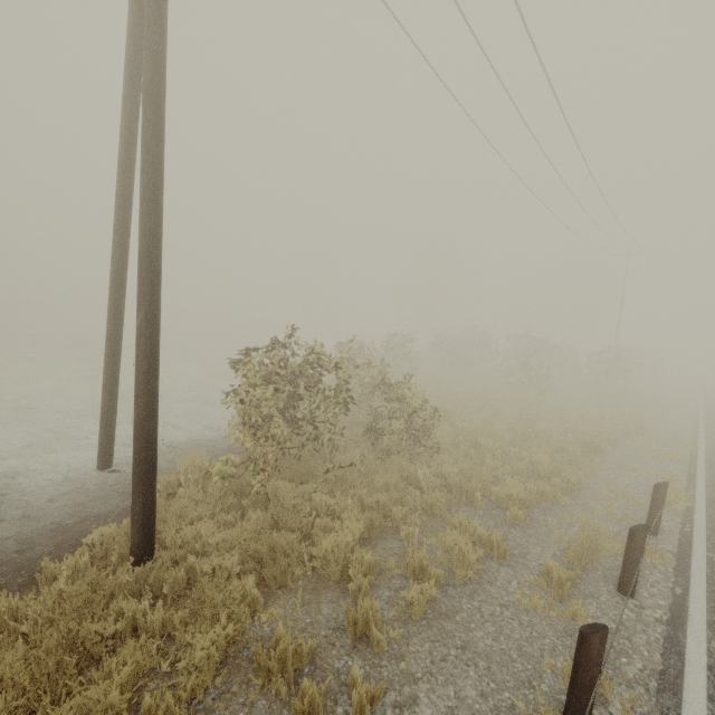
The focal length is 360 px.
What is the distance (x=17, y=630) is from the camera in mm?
3707

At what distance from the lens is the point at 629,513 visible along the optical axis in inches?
294

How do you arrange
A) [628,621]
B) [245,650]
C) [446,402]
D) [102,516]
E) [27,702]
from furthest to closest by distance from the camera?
1. [446,402]
2. [102,516]
3. [628,621]
4. [245,650]
5. [27,702]

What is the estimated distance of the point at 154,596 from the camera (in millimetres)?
4418

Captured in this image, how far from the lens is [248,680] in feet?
11.0

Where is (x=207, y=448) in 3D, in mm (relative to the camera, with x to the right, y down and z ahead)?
(-3829, 2320, 9109)

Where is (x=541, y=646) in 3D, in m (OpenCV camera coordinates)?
(2.08, 3.27, 4.04)

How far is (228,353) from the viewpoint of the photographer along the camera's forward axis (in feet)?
94.9

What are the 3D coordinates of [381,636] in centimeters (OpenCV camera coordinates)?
(25, 287, 368)

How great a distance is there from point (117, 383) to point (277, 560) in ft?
15.5

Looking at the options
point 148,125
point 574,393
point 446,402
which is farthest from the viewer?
point 574,393

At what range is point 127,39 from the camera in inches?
201

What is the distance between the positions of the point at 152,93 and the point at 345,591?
6.52m

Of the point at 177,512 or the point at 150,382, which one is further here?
the point at 177,512

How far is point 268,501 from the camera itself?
21.5 ft

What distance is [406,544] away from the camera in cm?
523

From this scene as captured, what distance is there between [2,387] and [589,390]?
29987 mm

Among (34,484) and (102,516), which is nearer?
(102,516)

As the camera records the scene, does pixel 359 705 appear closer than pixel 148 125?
Yes

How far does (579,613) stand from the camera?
177 inches
